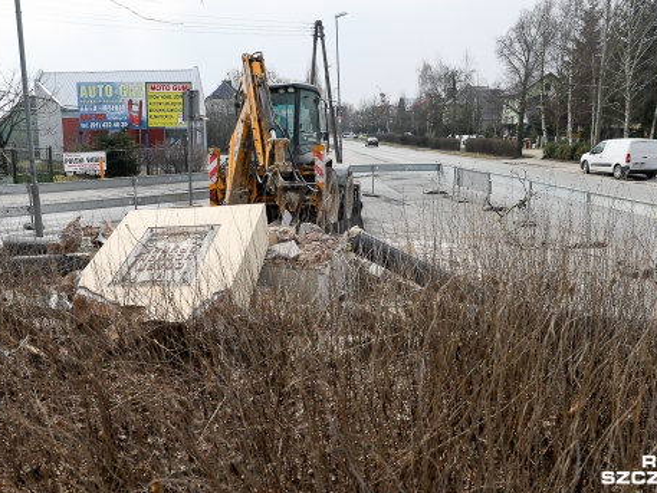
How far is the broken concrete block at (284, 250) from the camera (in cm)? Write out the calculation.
Endpoints: (266, 255), (301, 250)
Physical size ≈ 33.9 cm
Apparent size = sqrt((301 - 266)^2 + (255 - 250)^2) = 35 px
Focal length ≈ 620 px
Depth = focal length * physical size / apparent size = 620 * 33.9 / 35 = 600.5 cm
